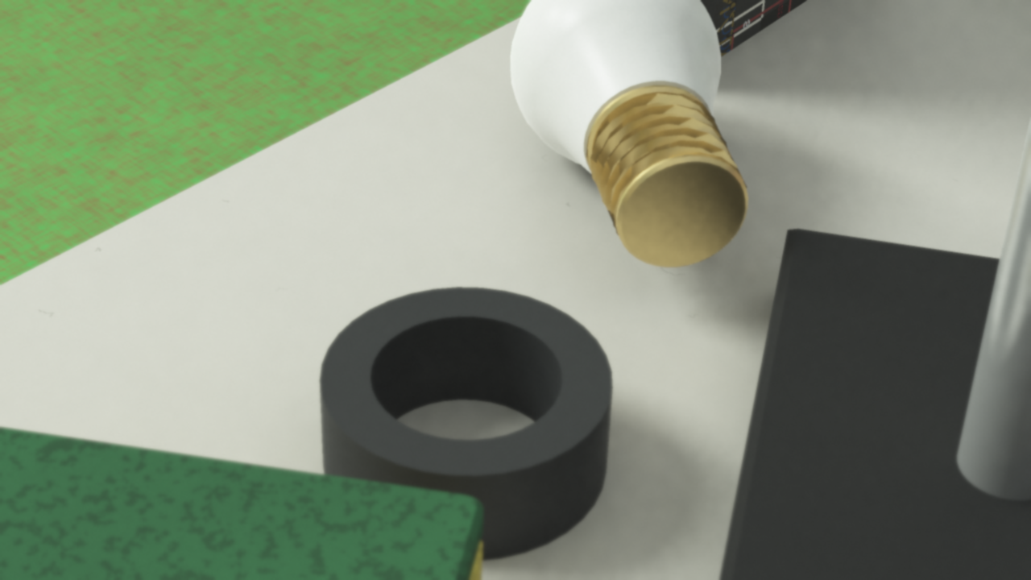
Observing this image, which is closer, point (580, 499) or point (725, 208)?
point (580, 499)

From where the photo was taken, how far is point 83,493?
0.934 ft

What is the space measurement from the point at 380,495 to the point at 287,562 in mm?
18

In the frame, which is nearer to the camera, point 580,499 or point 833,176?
point 580,499

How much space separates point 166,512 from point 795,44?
23.0 cm

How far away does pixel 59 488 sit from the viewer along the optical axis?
0.285m

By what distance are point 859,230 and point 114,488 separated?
0.178 meters

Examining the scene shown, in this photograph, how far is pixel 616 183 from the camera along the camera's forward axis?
37.2 centimetres

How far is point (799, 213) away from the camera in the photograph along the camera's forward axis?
409mm

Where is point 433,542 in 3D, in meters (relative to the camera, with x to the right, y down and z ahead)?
(-0.011, 0.035, 0.279)

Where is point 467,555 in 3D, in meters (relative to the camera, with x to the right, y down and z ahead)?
(-0.007, 0.037, 0.278)

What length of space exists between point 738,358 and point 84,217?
1.305 m

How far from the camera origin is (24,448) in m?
0.292

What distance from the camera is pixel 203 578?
27.2cm

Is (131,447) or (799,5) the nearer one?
(131,447)

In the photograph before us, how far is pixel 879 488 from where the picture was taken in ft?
1.052

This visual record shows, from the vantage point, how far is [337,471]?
0.332 metres
